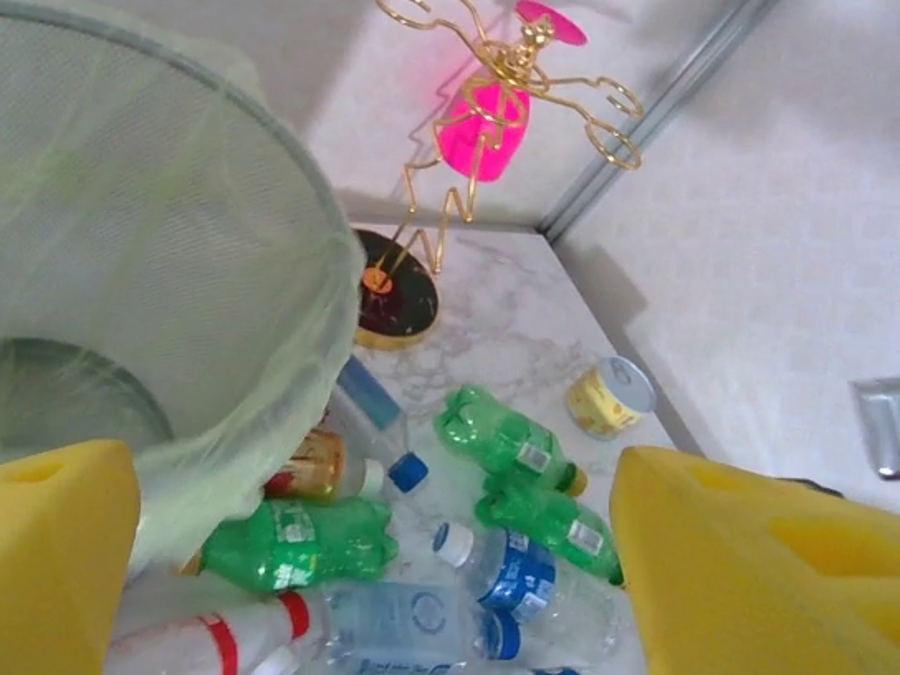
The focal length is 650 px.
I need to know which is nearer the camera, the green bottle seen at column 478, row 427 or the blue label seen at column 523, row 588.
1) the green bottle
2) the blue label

2

